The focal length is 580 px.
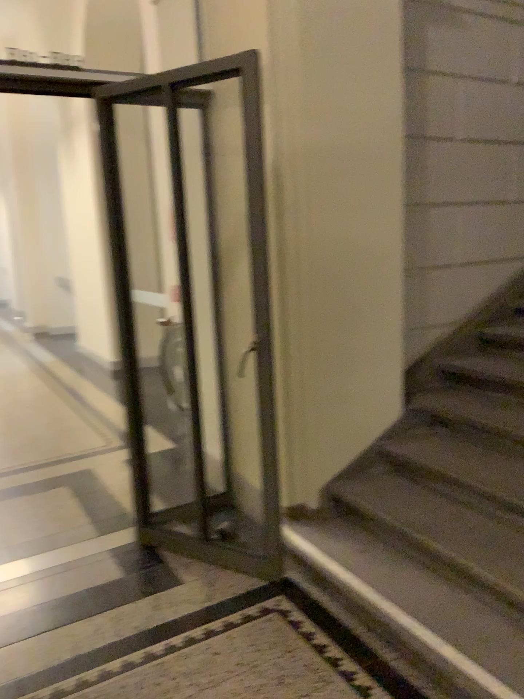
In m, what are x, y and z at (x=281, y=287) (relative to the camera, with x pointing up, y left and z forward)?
(0.26, -0.08, 2.55)

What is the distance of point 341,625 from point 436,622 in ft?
1.28

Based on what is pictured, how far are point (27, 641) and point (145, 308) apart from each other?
301 centimetres

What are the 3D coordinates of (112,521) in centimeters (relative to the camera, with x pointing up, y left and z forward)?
(-93, 81, 312)

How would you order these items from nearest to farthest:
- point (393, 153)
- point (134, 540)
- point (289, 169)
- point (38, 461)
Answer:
point (289, 169)
point (393, 153)
point (134, 540)
point (38, 461)

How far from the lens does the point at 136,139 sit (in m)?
4.70

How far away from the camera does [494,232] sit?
364cm

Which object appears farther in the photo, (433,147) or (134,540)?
(433,147)

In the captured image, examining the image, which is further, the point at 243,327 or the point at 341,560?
the point at 243,327

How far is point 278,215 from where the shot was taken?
2.52 m

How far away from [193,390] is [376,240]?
1096 mm

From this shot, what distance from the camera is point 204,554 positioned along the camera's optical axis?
2.70m

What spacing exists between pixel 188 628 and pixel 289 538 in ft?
1.94

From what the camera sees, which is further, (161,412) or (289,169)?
(161,412)

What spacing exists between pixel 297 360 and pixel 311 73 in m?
1.21

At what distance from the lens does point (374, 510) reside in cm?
252

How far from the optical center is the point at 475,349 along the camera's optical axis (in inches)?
131

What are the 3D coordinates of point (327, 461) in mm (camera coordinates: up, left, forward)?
(-543, -307, 2787)

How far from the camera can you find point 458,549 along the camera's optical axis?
217cm

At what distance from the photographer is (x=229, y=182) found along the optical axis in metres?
2.79

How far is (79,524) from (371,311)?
1887 mm

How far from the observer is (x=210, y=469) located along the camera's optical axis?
331 cm

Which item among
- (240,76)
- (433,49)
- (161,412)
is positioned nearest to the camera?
(240,76)
